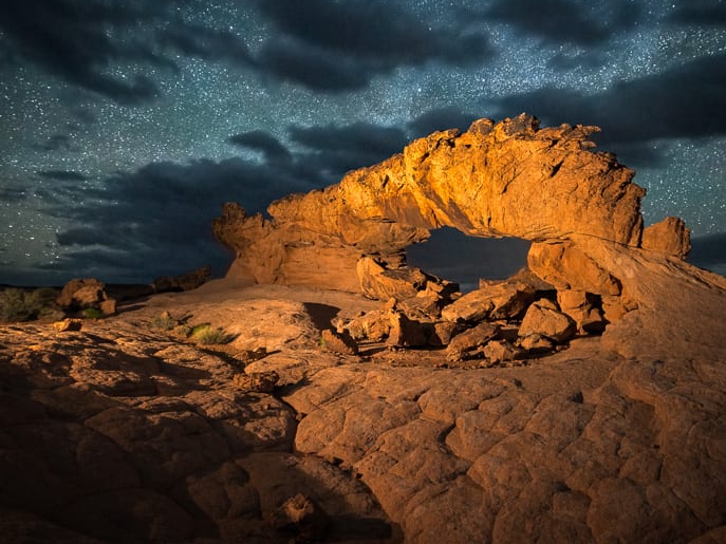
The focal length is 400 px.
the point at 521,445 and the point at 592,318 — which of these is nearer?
the point at 521,445

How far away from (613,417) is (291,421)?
14.5ft

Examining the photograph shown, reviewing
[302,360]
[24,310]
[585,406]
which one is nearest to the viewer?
[585,406]

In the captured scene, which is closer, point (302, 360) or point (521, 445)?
point (521, 445)

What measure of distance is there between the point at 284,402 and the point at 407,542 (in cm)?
337

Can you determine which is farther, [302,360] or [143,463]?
[302,360]

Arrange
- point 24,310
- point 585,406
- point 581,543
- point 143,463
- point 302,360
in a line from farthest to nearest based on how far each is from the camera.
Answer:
point 24,310 → point 302,360 → point 585,406 → point 143,463 → point 581,543

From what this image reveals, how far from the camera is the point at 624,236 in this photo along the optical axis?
32.1 feet

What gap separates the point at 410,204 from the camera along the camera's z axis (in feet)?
50.3

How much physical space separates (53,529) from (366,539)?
2.62 metres

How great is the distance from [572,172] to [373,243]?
9.77m

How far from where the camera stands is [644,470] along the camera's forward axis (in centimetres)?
419

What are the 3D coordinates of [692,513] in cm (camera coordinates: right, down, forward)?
(303, 222, 367)

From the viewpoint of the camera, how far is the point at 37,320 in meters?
15.1

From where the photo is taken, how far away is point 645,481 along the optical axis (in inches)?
160

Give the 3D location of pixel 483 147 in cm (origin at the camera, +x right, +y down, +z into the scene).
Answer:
(380, -392, 1236)

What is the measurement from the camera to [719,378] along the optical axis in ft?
18.1

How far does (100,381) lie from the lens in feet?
19.5

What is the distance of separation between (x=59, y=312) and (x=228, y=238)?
9.67 metres

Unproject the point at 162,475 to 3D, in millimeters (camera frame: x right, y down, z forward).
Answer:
(-2120, 2158, 4519)

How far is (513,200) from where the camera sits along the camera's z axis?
38.6ft

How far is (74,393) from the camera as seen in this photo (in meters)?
5.47

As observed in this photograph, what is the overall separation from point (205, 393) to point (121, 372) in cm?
130
